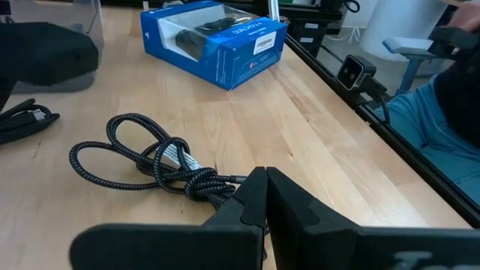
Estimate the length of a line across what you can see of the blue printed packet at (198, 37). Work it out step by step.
Physical size ≈ 24.1 cm
Opposite edges: (140, 19), (275, 62)
Apparent size = √((275 − 140)² + (62 − 19)²) = 142 px
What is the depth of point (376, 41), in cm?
277.8
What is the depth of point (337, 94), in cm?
41.0
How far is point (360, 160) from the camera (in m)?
0.291
